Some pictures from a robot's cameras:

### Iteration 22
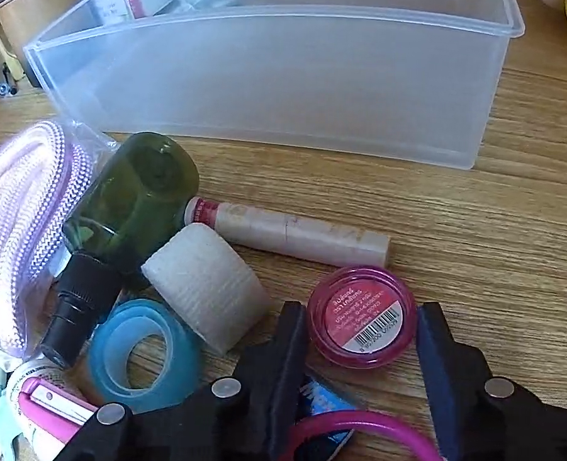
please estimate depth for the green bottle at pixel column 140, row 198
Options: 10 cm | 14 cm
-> 14 cm
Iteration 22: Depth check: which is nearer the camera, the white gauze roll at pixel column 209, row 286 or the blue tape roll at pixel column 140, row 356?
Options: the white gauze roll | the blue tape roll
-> the white gauze roll
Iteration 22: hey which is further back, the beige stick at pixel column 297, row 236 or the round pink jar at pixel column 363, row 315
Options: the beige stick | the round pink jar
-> the beige stick

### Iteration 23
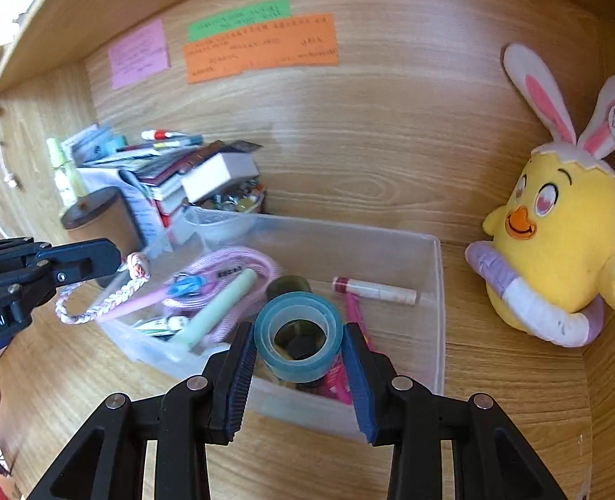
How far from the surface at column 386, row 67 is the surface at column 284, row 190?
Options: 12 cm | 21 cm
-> 21 cm
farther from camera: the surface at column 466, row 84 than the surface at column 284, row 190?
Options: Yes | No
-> No
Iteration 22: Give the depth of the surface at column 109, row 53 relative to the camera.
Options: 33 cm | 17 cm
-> 17 cm
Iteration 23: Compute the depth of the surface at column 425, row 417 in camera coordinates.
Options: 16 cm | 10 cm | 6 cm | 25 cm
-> 6 cm
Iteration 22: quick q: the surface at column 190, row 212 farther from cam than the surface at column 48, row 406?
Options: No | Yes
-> Yes
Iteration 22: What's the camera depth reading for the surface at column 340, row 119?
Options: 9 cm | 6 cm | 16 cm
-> 16 cm
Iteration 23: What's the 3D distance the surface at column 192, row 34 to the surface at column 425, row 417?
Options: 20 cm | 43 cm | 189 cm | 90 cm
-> 43 cm
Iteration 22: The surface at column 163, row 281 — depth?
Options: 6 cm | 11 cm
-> 11 cm
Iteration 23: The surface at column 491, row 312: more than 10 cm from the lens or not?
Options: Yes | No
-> Yes
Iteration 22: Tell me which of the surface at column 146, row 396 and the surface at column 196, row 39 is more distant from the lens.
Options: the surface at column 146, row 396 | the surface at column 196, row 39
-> the surface at column 196, row 39
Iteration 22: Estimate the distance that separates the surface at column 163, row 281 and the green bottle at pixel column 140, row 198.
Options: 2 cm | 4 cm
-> 4 cm
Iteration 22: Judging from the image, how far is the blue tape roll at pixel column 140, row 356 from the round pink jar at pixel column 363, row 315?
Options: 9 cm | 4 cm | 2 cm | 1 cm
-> 9 cm
